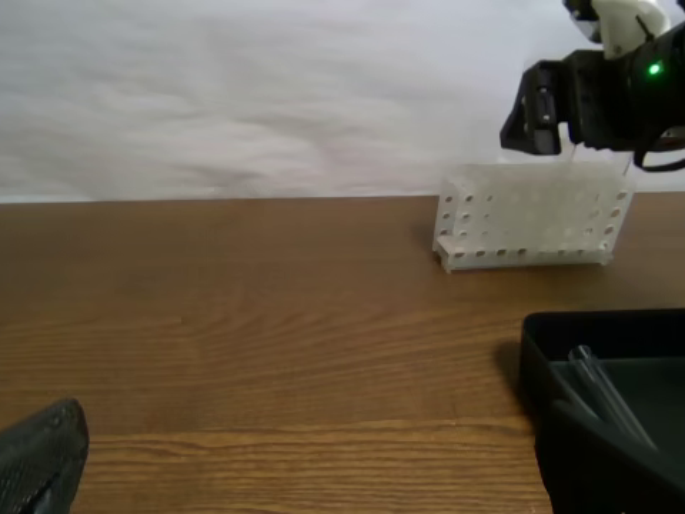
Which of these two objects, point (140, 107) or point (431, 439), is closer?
point (431, 439)

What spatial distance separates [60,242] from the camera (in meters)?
0.51

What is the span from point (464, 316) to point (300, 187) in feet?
0.99

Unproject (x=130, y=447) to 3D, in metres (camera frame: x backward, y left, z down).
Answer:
(-0.284, 0.135, 0.122)

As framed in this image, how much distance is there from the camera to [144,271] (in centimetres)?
45.9

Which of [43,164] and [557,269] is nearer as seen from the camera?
[557,269]

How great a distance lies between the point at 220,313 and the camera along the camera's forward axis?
0.41 meters

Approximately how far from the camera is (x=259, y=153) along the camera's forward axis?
1.950 feet

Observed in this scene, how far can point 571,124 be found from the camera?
1.137 ft

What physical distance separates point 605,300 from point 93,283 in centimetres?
49.2

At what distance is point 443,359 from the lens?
14.53 inches

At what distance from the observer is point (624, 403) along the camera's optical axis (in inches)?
13.14

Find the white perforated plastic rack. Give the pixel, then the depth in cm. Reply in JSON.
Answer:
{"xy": [530, 216], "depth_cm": 46.2}

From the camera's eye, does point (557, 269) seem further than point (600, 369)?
Yes

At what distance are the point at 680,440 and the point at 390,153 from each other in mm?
425

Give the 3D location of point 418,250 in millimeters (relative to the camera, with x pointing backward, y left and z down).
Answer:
(-519, -83, -7)

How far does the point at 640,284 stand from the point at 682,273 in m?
0.06

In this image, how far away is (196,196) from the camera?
61.5cm
